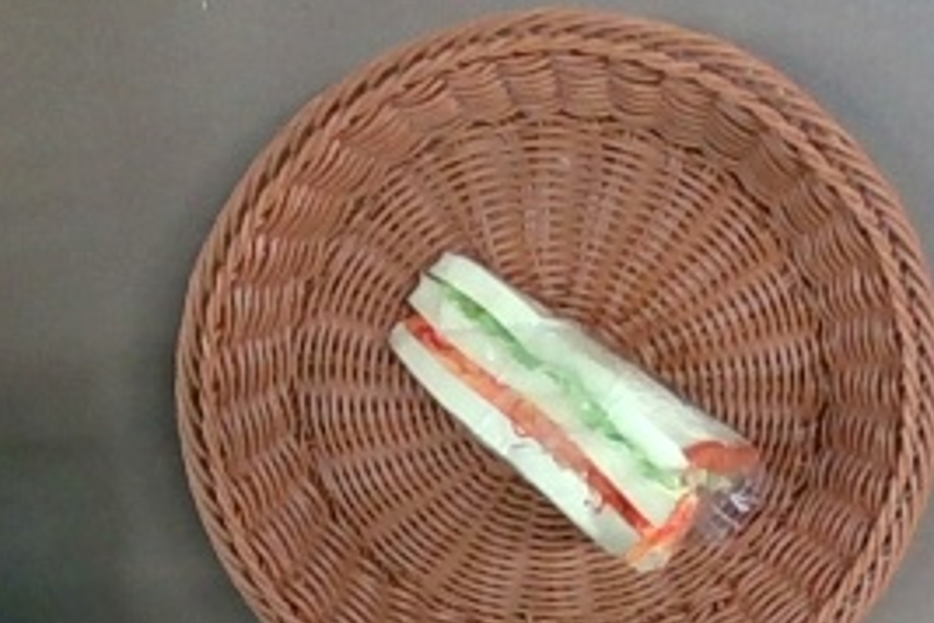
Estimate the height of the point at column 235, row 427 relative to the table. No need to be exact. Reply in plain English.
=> Its height is 43 mm.
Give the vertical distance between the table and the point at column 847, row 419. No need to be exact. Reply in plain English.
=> Its height is 28 mm.
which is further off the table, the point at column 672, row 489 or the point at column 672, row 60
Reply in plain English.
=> The point at column 672, row 489 is higher.
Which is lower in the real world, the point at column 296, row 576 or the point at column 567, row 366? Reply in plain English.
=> It's the point at column 296, row 576.
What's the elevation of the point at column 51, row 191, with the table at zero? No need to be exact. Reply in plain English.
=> It's 0 mm up.
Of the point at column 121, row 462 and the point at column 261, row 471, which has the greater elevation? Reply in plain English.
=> The point at column 261, row 471 is higher.
